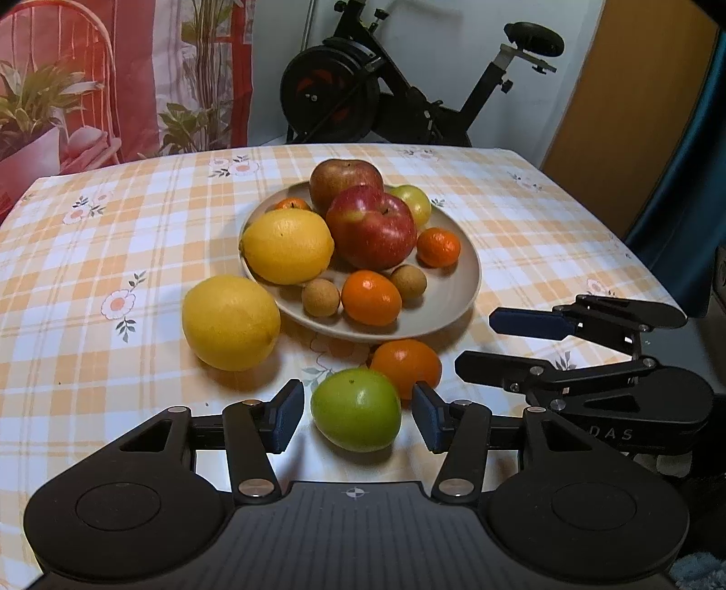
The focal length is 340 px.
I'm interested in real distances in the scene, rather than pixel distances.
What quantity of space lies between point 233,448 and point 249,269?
0.173 m

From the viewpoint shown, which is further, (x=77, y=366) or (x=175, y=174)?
(x=175, y=174)

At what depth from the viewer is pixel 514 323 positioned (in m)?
0.206

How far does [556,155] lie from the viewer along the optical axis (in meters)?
0.716

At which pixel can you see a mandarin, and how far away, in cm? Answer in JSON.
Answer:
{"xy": [408, 363], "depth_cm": 19.1}

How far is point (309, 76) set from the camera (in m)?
1.152

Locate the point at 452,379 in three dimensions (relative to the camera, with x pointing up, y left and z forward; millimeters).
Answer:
(-50, -67, 225)

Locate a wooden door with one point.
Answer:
[625, 91]

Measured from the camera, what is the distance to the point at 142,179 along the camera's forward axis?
13.20 inches

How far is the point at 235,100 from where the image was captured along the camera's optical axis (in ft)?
2.622

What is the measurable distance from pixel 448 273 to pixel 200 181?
289 millimetres

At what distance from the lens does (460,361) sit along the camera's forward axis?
0.180m

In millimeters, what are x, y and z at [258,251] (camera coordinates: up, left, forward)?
(37, 64, 218)

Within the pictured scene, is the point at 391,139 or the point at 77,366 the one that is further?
the point at 391,139

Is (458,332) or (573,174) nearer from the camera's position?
(458,332)

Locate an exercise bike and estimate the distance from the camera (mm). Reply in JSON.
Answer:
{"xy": [363, 86], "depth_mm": 1098}

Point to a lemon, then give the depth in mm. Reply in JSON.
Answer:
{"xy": [287, 245], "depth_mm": 219}

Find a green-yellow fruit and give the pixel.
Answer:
(415,204)

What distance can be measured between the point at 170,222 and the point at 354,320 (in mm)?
207

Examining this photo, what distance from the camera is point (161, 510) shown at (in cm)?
4.8

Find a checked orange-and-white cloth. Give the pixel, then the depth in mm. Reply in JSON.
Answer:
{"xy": [113, 253], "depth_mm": 250}

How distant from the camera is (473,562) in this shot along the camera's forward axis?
1.59 inches

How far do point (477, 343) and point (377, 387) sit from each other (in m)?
0.126
